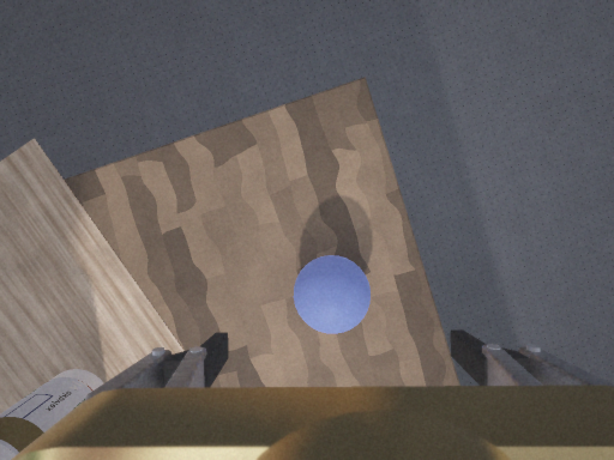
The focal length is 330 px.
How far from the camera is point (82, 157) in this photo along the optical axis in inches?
42.63

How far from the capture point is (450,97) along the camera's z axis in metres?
1.072

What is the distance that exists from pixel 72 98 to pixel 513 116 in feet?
4.754

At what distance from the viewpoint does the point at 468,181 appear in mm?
1093

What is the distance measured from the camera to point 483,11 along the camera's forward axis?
1.052 meters

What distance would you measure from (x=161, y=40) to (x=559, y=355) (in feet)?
5.621

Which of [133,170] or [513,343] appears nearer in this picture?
[133,170]

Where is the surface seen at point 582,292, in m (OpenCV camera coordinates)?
(0.946, 0.216, 1.123)

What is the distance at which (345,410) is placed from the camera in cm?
6.9

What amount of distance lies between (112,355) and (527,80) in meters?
1.327

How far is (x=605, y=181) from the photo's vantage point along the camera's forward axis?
109.4 cm

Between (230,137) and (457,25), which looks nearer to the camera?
(230,137)

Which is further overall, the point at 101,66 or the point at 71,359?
the point at 101,66

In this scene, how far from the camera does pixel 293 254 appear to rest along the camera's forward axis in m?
0.316

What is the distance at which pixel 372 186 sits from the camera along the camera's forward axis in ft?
1.020

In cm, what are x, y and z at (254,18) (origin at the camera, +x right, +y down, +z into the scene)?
(-16.8, -68.0, 105.1)

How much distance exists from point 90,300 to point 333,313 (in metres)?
0.240

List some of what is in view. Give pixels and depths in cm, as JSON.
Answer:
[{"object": "ball", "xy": [331, 294], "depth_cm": 25.2}]
